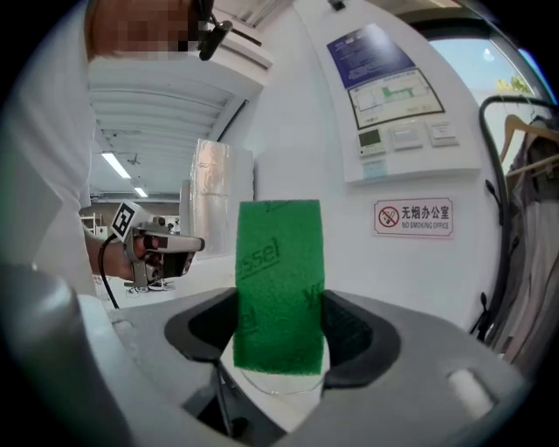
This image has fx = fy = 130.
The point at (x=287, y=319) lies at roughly 4 inches from the camera.
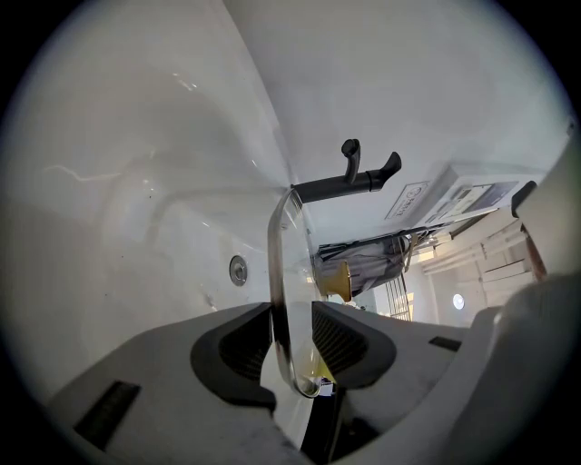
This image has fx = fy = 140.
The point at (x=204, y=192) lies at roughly 5 inches from the camera.
